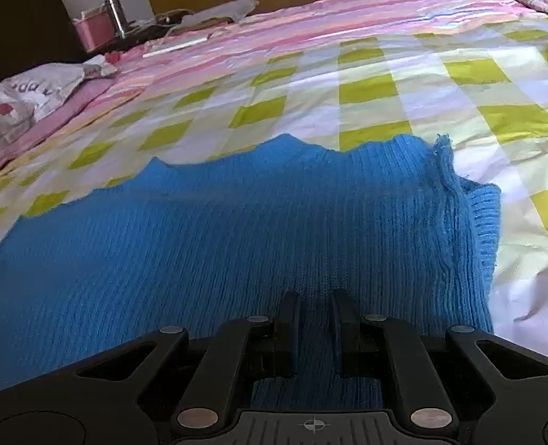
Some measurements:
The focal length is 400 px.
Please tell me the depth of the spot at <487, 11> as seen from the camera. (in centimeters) ~54.9 cm
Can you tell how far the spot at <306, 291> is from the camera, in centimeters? ~14.5 cm
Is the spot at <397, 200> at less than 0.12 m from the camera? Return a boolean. false
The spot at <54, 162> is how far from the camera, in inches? ~19.2 in
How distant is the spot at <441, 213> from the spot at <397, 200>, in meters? ~0.024 m
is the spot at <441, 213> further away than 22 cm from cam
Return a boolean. false
